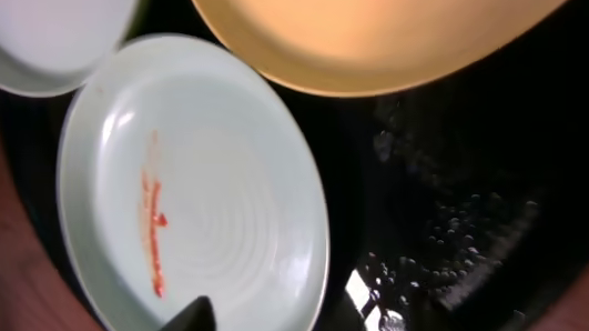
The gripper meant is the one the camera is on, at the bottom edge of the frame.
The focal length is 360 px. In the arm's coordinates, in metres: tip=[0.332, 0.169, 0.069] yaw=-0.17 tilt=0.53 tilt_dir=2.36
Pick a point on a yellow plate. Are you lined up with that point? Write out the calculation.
Yellow plate: pixel (382, 36)
Where the gripper would land: (374, 246)
Gap right in the picture ≈ 0.005 m
Gap up in the picture ≈ 0.086 m
Picture right, in the arm's axes = (cos(yaw), sin(yaw)) = (cos(-0.17), sin(-0.17)) = (0.986, -0.169)
Picture up, in the arm's axes = (-sin(yaw), cos(yaw)) = (0.169, 0.986)
Move = gap right × picture right + gap up × picture up = 0.005 × (0.986, -0.169) + 0.086 × (0.169, 0.986) = (0.019, 0.084) m
Target = tip + move = (0.332, 0.169) + (0.019, 0.084) = (0.351, 0.253) m
Length of the move = √(0.019² + 0.084²) = 0.086 m
Lined up (within 0.02 m)? 0.086 ≥ 0.02, so no
